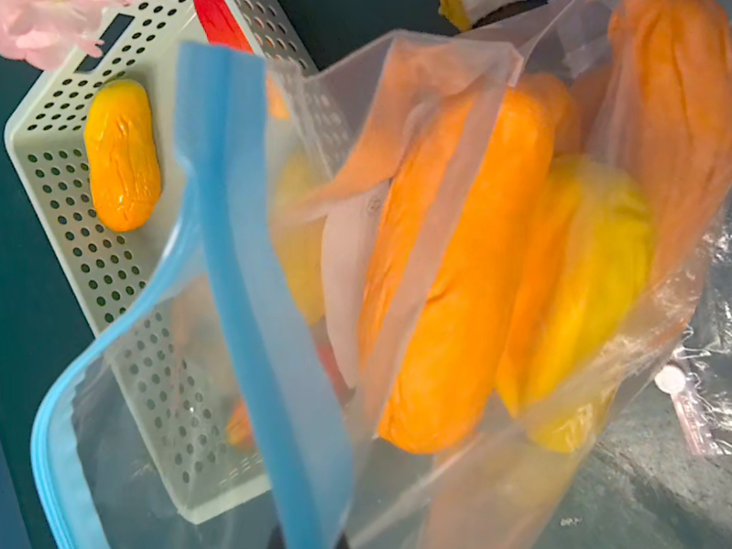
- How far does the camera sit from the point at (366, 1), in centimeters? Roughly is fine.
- 41cm
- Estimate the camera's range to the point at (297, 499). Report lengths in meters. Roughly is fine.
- 0.08m
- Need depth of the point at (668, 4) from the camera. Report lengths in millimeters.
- 280mm
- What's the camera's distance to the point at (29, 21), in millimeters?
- 186mm
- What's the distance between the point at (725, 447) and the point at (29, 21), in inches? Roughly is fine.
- 16in
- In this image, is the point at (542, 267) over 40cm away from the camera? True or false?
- False
